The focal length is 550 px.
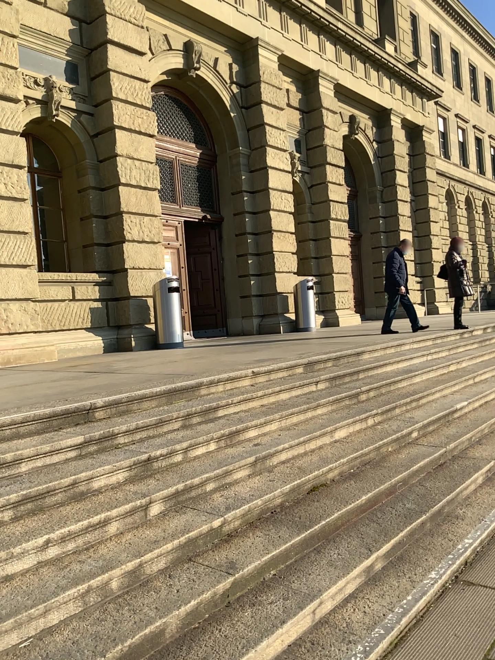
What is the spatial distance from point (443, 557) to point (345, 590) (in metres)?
0.70

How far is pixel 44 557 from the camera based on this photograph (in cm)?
248

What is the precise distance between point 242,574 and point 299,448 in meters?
1.51

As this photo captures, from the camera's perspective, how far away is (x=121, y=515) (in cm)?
288

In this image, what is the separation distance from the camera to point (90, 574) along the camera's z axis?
97.0 inches

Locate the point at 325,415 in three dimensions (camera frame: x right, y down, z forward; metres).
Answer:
(0.70, 0.82, 4.85)

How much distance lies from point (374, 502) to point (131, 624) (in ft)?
6.15

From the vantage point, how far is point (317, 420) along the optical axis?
4711mm

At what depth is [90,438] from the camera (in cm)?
347

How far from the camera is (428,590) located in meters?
2.87

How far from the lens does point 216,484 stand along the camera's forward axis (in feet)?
11.1

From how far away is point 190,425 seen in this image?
4078mm

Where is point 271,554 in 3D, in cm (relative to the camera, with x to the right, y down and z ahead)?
(13, 120, 284)

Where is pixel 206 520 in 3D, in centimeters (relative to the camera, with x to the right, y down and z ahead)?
(-22, 109, 302)

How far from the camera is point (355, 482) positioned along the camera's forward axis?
3.76 m

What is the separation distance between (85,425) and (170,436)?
0.58 metres

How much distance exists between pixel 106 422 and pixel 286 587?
1690 millimetres
